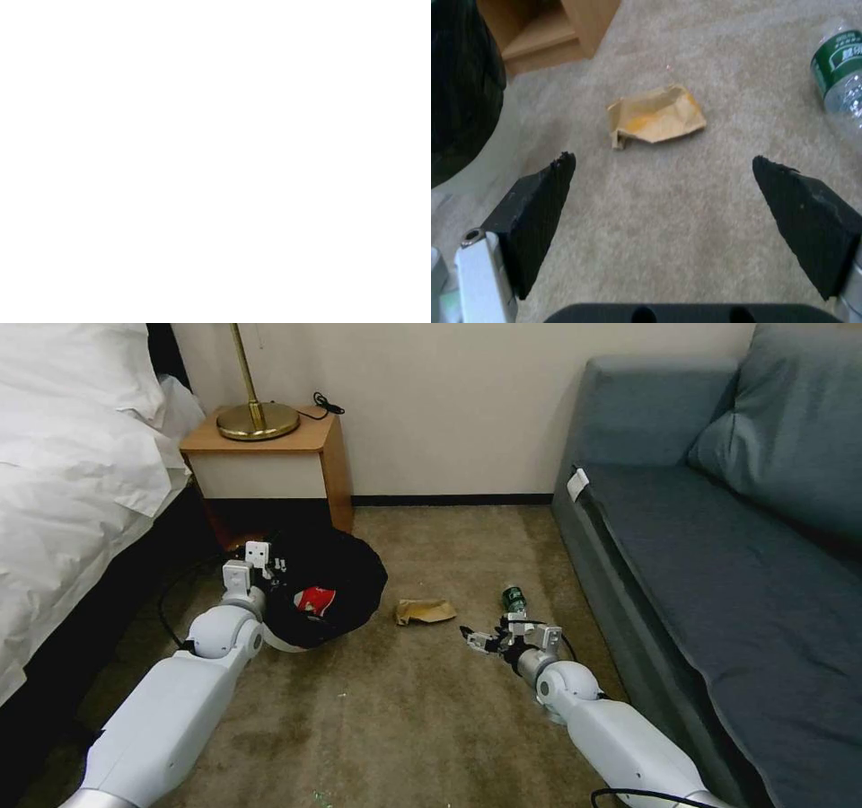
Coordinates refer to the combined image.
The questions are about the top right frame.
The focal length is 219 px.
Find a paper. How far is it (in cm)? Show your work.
Location: (655, 117)
Edge pixels: (609, 127), (698, 105)
Apparent span = sqrt((698 - 609)**2 + (127 - 105)**2) = 92 px
True span ~ 16.2 cm
Distance from the camera = focal length * true span / apparent span = 219 * 16.2 / 92 = 38.6 cm
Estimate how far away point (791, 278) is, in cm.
23.7
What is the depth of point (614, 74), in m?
0.579
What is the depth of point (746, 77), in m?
0.404
